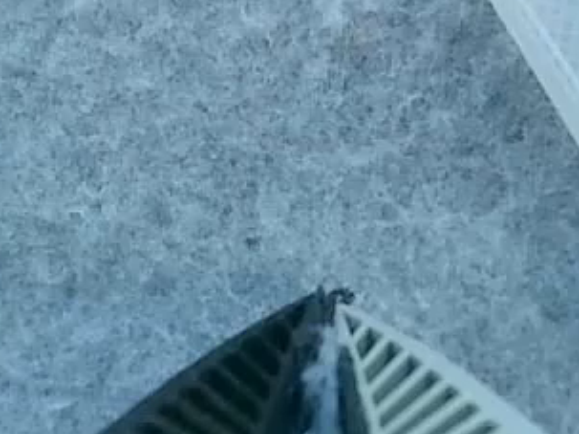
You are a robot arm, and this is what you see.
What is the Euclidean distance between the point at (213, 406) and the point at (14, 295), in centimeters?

6.1 cm.

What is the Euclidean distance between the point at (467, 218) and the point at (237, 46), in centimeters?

4.8 cm.

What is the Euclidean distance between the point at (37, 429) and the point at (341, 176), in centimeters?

6.6 cm.

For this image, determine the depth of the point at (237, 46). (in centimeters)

14.6 cm.

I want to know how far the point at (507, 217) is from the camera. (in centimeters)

13.2 cm.

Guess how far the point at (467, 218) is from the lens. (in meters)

0.134 m.

